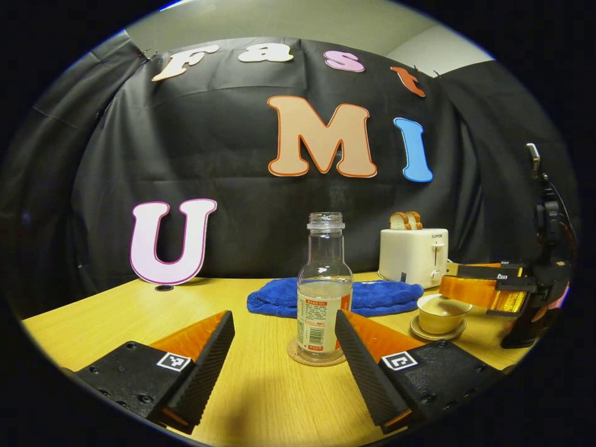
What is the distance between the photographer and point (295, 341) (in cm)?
23.1

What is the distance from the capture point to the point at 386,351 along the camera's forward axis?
79 millimetres

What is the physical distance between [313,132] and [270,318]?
1.822ft

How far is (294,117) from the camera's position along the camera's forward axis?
529 mm

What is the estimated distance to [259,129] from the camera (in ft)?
1.71

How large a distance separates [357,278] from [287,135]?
505mm

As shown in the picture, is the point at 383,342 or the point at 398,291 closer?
the point at 383,342

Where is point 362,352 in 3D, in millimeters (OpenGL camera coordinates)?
(37, -78, -81)

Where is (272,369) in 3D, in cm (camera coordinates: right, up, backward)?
(-2.5, -18.9, -16.8)

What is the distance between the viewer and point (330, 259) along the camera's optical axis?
0.18m

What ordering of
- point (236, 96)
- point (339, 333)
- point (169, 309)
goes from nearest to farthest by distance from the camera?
point (339, 333) → point (169, 309) → point (236, 96)

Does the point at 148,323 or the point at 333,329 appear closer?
the point at 333,329

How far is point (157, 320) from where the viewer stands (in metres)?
0.24

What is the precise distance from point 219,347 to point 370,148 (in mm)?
661

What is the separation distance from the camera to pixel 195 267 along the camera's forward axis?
0.46 meters

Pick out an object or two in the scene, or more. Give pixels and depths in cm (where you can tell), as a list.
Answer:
- teacup (441, 312)
- folded blue towel (383, 299): 30.6 cm
- wooden table (261, 397)
- round cork coaster (315, 358): 17.1 cm

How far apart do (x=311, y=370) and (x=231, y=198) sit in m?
0.49

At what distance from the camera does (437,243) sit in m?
0.35
